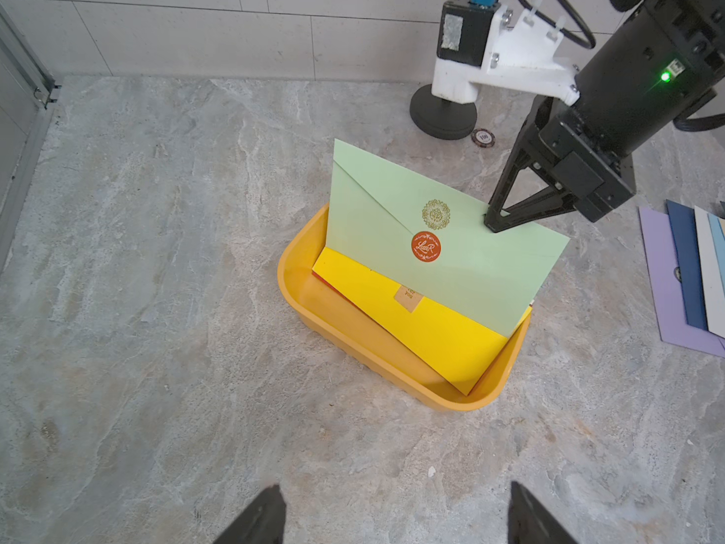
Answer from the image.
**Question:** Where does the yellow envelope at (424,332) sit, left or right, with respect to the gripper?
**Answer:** Right

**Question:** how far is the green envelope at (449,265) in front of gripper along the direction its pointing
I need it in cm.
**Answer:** 24.4 centimeters

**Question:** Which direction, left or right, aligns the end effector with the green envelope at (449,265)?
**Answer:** Right

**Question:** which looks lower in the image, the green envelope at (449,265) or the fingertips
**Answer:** The fingertips

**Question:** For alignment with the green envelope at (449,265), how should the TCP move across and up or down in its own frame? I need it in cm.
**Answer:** Right 5.0 centimeters, down 2.6 centimeters

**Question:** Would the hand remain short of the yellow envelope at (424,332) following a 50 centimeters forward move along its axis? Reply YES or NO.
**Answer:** NO

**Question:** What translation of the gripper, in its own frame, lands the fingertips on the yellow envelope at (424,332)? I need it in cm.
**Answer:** Right 2.8 centimeters, down 9.6 centimeters, forward 24.2 centimeters

